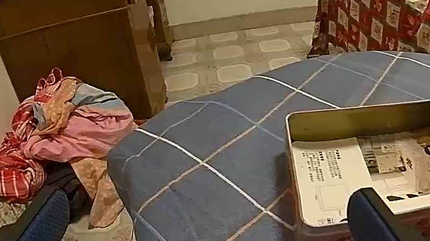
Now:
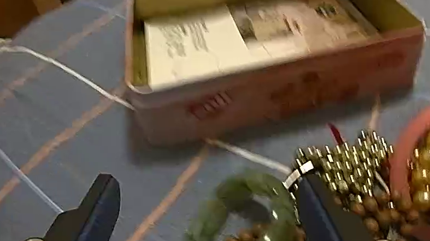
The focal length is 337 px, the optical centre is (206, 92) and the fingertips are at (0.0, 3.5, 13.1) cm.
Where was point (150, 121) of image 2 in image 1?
out of view
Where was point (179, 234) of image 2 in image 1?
out of view
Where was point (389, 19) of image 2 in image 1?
out of view
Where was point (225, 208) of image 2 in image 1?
out of view
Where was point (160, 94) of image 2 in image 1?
[325, 228]
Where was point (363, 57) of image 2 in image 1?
out of view
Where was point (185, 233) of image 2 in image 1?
out of view
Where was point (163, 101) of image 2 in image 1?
[324, 233]
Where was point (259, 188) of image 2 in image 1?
out of view
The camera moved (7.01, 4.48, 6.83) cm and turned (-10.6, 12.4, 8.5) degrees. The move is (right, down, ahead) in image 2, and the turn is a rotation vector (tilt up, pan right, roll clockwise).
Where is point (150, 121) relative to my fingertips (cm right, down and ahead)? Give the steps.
Match in image 1: out of view, so can't triangulate
Depth ≈ 19.0 cm
Right of the camera = (x − centre x) × depth ÷ focal length = (150 − 206) × 19.0 ÷ 337 = -3.2 cm
Down from the camera = (y − centre y) × depth ÷ focal length = (121 − 92) × 19.0 ÷ 337 = 1.6 cm
From the fingertips = (right, down, depth) − fingertips = (-3.2, 1.6, 19.0) − (0.0, 3.5, 13.1) = (-3.2, -1.9, 5.9) cm
If I closed now, would that point be between the fingertips? no
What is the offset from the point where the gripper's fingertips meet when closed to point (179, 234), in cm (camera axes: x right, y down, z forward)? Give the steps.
Match in image 1: out of view, so can't triangulate
Depth ≈ 15.8 cm
Right of the camera ≈ -1.4 cm
Down from the camera ≈ 7.2 cm
From the fingertips = (right, down, depth) − fingertips = (-1.4, 7.2, 15.8) − (0.0, 3.5, 13.1) = (-1.4, 3.7, 2.7) cm
If I closed now, would that point be between the fingertips? no
